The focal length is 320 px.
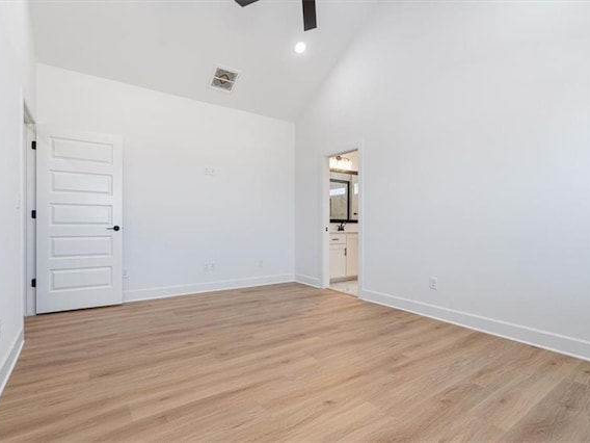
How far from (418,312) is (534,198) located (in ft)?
5.29

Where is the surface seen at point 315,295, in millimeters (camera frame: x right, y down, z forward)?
(276, 1027, 4426)

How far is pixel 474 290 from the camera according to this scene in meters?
3.11

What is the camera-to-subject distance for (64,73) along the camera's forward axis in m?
3.62

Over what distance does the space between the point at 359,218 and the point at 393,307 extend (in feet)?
3.82

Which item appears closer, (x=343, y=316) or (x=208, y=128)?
(x=343, y=316)

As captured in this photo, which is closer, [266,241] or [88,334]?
[88,334]

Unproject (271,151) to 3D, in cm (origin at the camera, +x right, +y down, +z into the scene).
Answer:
(-39, -116, 526)

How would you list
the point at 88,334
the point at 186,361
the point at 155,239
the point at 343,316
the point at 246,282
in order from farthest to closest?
the point at 246,282 → the point at 155,239 → the point at 343,316 → the point at 88,334 → the point at 186,361

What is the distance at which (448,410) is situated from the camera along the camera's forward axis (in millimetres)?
1758

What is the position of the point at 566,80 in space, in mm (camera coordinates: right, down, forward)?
(2104, -1092, 2529)

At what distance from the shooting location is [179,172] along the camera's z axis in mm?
4362

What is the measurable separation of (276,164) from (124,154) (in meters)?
2.28

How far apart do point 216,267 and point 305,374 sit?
2846mm

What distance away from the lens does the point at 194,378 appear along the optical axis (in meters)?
2.08

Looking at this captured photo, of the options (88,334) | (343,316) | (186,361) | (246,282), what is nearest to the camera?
(186,361)

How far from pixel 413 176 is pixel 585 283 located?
1749mm

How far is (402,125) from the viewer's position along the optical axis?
147 inches

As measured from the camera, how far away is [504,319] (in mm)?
2886

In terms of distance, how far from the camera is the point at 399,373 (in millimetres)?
2166

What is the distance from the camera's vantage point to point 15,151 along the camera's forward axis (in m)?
2.29

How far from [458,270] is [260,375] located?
223 centimetres
